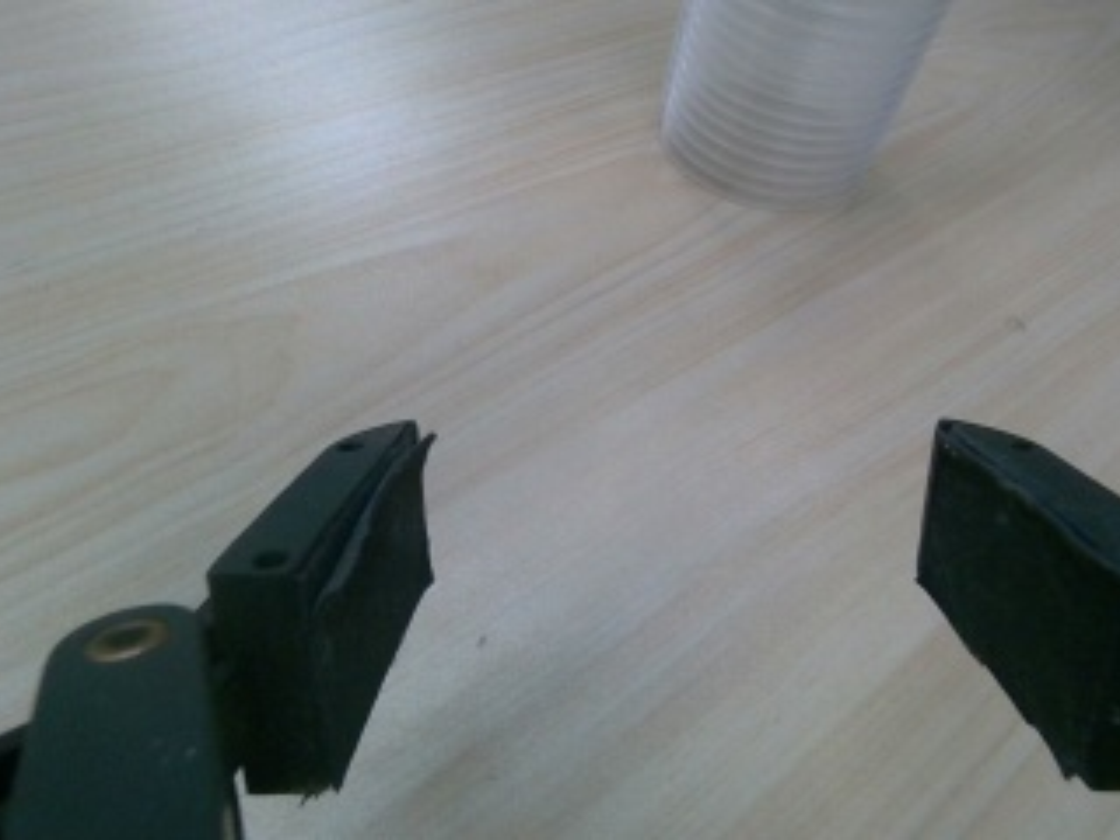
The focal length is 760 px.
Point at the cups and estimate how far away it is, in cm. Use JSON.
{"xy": [796, 89], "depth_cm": 20.6}
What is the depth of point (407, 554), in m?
0.092
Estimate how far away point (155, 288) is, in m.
0.185
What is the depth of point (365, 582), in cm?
7.7
